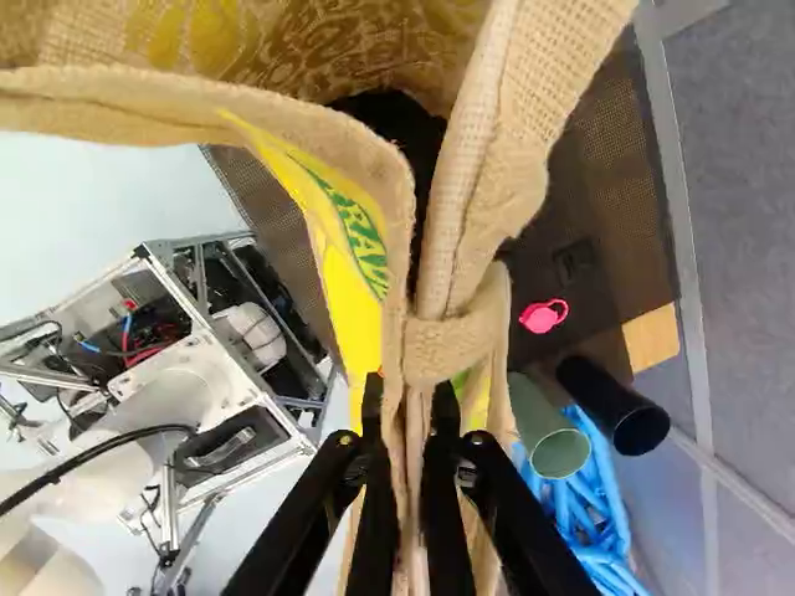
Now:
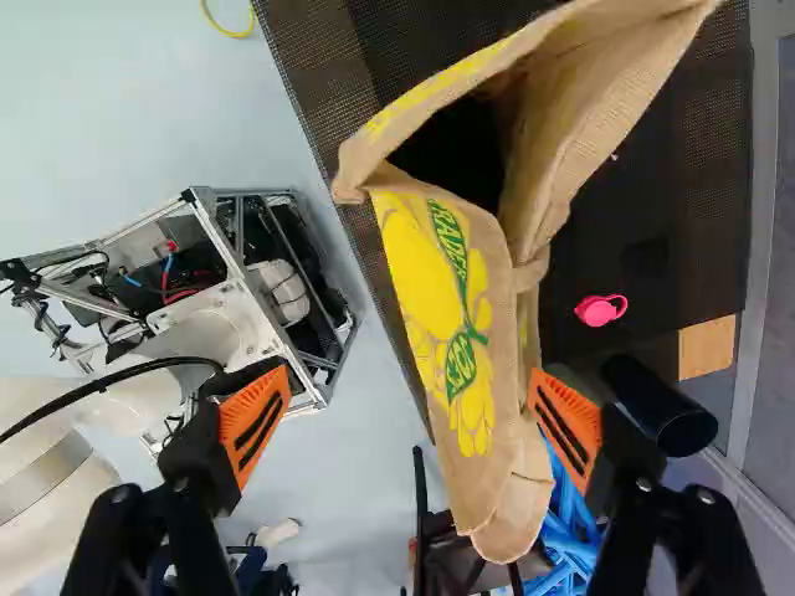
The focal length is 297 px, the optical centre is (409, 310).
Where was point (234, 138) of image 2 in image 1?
[175, 190]
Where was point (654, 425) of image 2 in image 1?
[609, 424]
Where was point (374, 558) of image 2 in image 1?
out of view
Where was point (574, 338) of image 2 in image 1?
[525, 346]
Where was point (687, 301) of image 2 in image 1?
[623, 296]
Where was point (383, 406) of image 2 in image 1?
hidden
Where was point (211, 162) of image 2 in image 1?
[154, 216]
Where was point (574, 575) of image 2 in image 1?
hidden
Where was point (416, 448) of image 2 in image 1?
hidden
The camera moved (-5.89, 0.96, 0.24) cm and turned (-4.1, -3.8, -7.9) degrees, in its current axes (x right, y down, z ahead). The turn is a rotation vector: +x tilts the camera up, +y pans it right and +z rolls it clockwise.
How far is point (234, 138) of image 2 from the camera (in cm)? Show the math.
Match in image 1: (175, 190)
Lens distortion: small
Without the rotation = (175, 190) rotated by (4.1, 3.8, 7.9) degrees = (217, 141)
Shift in x = 217 − 234 = -17 px
Pixels from centre = 217 − 409 = -192 px
Depth = (focal length × move right − pixels from centre × move ahead) ÷ shift = (297 × (-5.89) − (-192) × 0.24) ÷ (-17) = (-1749.33 − (-46.08)) ÷ (-17) = -1703.25 ÷ (-17) = 100.2 cm
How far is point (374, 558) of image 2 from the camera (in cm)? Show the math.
Match in image 1: out of view, so can't triangulate
Depth ≈ 181.5 cm
